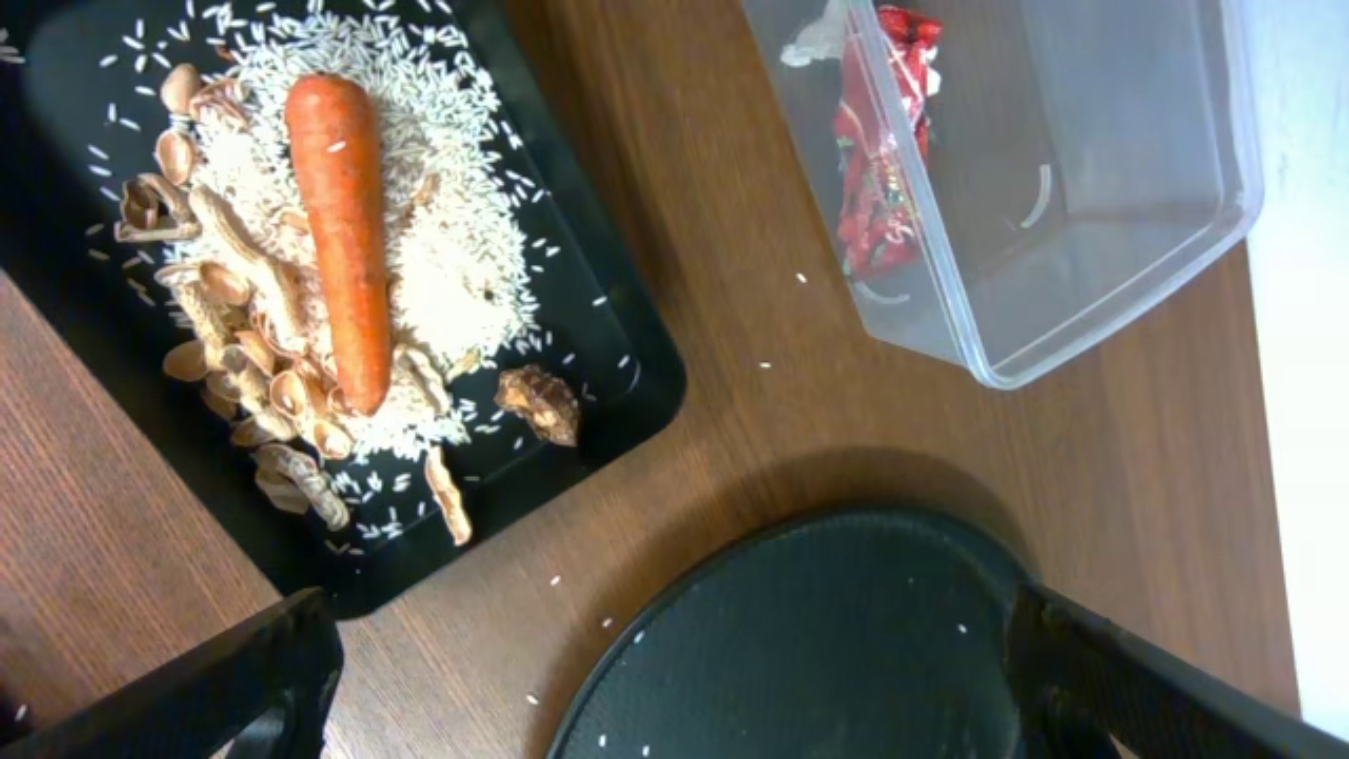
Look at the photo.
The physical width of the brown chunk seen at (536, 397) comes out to 1.0 in.
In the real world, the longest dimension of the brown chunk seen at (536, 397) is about 1.6 in.
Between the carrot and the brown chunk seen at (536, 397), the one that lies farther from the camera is the brown chunk.
